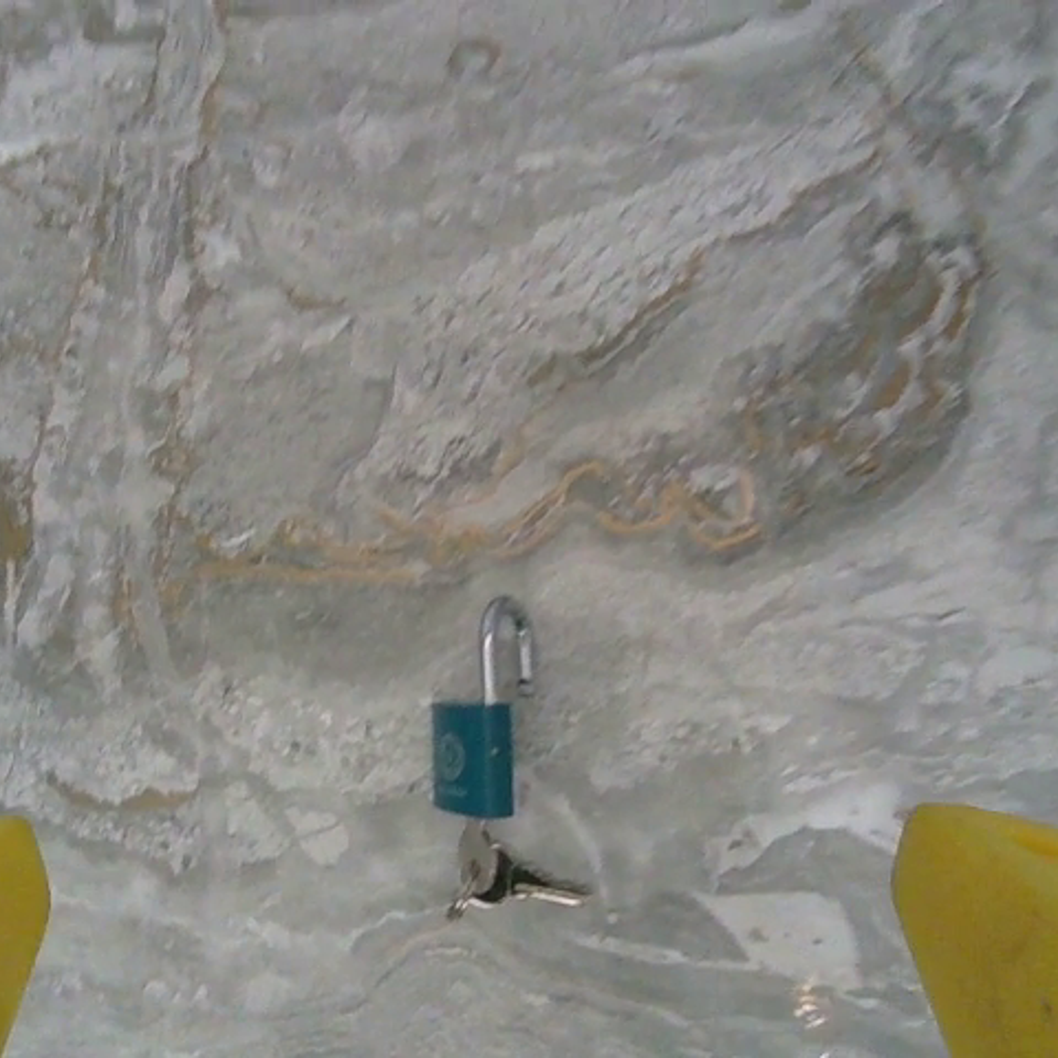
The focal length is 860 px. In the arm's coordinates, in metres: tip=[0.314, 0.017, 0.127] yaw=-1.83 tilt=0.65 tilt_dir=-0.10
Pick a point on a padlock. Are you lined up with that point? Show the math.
Padlock: pixel (474, 757)
Spot straight below the gripper: (529, 766)
Error right in the image: about -0.011 m
Error up in the image: about 0.003 m
Image right, in the arm's axes = (cos(yaw), sin(yaw)) = (cos(-1.83), sin(-1.83)) = (-0.256, -0.967)
Image up, in the arm's axes = (-sin(yaw), cos(yaw)) = (0.967, -0.256)
Move = error right * image right + error up * image up = -0.011 * (-0.256, -0.967) + 0.003 * (0.967, -0.256) = (0.006, 0.010) m
Target = tip + move = (0.314, 0.017) + (0.006, 0.010) = (0.320, 0.027) m
Distance to move = sqrt(0.006^2 + 0.010^2) = 0.012 m
Lined up (within 0.02 m)? 0.012 < 0.02, so yes
